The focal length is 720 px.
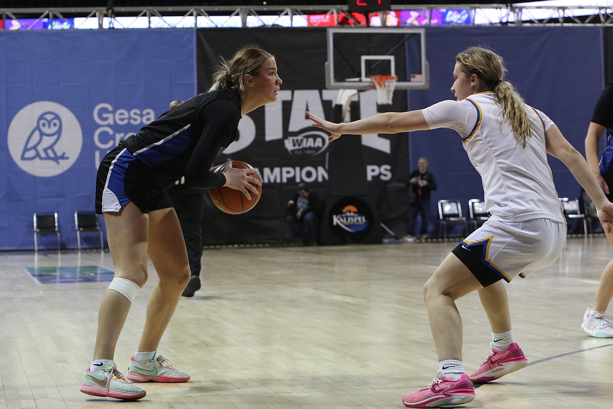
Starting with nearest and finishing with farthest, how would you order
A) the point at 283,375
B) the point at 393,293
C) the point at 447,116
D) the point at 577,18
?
1. the point at 447,116
2. the point at 283,375
3. the point at 393,293
4. the point at 577,18

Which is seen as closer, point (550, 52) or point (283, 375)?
point (283, 375)

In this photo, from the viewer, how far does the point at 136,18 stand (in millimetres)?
15273

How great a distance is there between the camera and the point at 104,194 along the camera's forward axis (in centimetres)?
354

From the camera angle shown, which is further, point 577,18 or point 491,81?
point 577,18

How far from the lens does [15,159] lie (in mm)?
14852

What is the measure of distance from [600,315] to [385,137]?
11248 mm

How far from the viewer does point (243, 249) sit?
48.3 feet

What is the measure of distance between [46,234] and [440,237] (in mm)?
8397

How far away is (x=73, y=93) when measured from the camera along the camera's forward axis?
595 inches

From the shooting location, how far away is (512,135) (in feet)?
10.8

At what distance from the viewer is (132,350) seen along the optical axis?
476cm

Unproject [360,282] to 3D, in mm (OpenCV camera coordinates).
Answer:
(643, 923, 8562)

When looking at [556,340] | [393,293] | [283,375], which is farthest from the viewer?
[393,293]

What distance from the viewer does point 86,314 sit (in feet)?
20.8

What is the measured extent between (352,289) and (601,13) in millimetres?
11739

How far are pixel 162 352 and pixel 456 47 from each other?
13.1m

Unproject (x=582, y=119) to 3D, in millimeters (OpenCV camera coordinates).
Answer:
(6341, -1957, 16594)

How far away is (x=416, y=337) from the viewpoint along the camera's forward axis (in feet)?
16.4

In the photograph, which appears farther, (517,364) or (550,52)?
(550,52)

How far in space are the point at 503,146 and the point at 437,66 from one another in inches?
527

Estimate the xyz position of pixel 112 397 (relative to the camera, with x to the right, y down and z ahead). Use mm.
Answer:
(-915, 910, 3410)

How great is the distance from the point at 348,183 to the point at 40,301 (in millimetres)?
8389
